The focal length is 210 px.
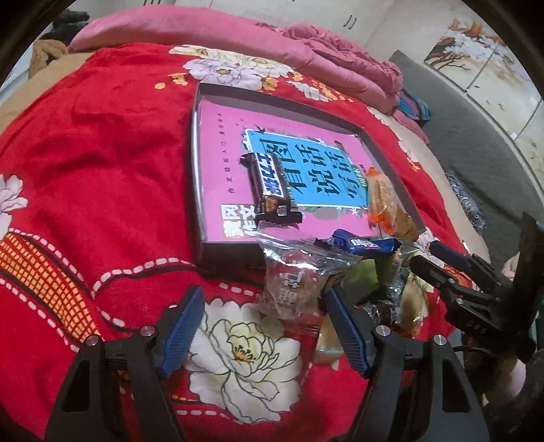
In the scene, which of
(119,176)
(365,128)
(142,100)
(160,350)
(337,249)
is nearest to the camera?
(160,350)

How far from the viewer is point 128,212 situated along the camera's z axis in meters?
0.128

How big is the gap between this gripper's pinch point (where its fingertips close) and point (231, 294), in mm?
26

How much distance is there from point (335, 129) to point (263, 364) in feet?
1.187

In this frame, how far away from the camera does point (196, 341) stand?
9.9 centimetres

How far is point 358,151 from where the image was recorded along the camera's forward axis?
324 mm

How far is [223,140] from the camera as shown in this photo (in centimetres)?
20.7

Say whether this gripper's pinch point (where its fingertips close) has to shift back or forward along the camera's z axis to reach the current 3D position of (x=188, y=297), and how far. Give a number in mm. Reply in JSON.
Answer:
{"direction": "back", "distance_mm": 35}

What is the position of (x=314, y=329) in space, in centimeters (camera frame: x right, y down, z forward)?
(3.5, 7.4, 14.5)

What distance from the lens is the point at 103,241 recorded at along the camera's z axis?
102mm

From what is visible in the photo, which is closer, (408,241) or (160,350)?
(160,350)

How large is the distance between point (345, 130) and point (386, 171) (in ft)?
0.347

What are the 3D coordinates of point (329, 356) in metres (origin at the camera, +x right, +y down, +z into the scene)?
(0.045, 0.090, 0.129)

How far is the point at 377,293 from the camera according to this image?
16.8 centimetres

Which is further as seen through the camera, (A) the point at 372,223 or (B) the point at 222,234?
(A) the point at 372,223

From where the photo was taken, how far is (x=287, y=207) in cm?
17.6

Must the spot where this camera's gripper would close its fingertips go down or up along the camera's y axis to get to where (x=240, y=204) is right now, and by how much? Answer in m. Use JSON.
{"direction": "up", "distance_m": 0.059}

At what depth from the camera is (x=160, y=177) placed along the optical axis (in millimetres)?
155

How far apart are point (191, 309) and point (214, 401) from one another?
0.197 feet

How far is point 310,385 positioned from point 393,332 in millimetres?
89

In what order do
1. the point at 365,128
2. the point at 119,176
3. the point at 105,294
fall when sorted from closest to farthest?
the point at 105,294 < the point at 119,176 < the point at 365,128

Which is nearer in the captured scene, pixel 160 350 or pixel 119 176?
pixel 160 350

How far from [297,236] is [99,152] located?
0.207 m

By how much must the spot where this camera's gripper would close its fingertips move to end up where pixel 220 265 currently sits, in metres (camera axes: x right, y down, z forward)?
(-0.032, -0.013, 0.009)

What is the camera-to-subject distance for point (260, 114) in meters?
0.265

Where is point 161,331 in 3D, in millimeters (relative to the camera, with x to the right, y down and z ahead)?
(-43, 40, 71)

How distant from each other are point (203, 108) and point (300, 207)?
0.168 meters
